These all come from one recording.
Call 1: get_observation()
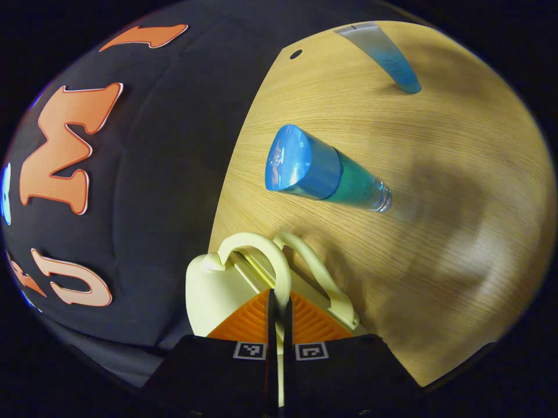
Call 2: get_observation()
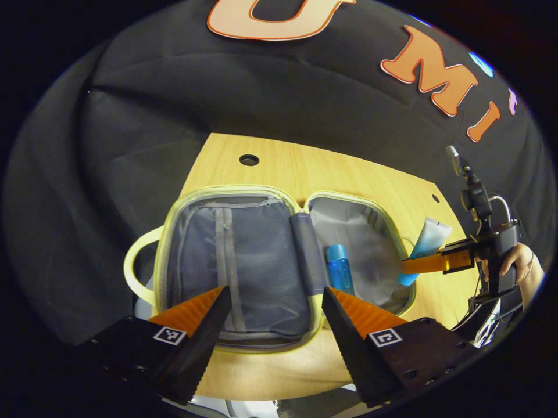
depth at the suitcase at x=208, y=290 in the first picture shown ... 18.3 centimeters.
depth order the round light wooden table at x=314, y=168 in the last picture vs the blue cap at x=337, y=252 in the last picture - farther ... The round light wooden table.
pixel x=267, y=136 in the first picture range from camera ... 32.7 centimeters.
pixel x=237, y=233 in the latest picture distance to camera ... 29.4 centimeters.
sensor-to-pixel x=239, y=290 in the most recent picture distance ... 23.1 centimeters.
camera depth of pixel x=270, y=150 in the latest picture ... 54.7 centimeters.
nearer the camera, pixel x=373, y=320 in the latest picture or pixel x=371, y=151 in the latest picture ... Pixel x=373, y=320 in the latest picture.
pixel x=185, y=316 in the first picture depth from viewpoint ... 61.9 centimeters.
